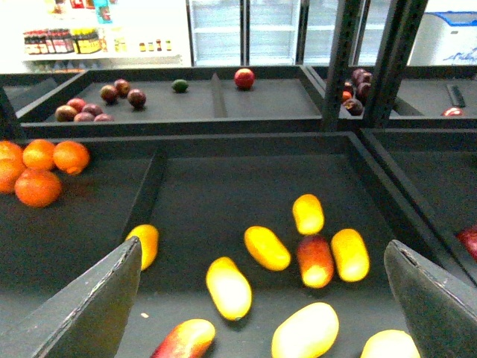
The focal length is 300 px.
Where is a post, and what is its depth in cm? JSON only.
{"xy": [338, 59], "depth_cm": 82.9}
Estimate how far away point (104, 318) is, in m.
0.077
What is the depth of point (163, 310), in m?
0.514
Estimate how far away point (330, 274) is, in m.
0.530
